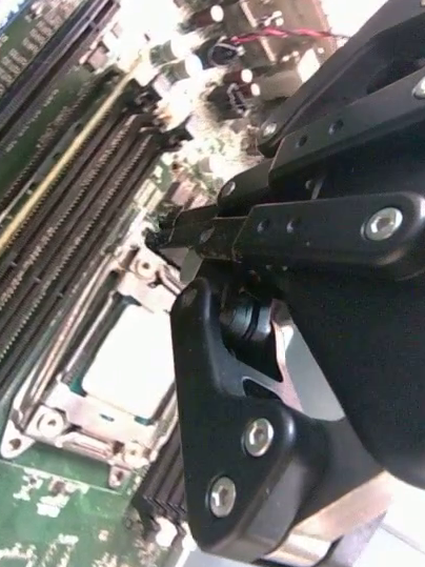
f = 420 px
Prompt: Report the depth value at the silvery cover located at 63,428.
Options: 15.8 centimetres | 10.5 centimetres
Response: 15.8 centimetres

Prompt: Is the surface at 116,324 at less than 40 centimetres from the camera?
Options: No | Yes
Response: Yes

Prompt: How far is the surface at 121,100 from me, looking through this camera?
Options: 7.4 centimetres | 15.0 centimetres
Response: 15.0 centimetres

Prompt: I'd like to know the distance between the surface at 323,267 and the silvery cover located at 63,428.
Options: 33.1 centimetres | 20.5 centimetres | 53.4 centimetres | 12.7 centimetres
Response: 12.7 centimetres

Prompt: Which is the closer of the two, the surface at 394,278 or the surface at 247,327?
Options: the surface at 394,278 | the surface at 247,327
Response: the surface at 394,278

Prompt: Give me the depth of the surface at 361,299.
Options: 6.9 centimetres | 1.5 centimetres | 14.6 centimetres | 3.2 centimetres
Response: 6.9 centimetres

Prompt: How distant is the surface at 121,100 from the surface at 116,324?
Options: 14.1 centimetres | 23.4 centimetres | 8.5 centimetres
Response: 8.5 centimetres

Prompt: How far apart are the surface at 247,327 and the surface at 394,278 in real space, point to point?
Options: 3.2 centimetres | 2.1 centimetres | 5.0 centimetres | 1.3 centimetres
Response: 5.0 centimetres

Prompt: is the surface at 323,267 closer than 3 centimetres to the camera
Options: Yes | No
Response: No

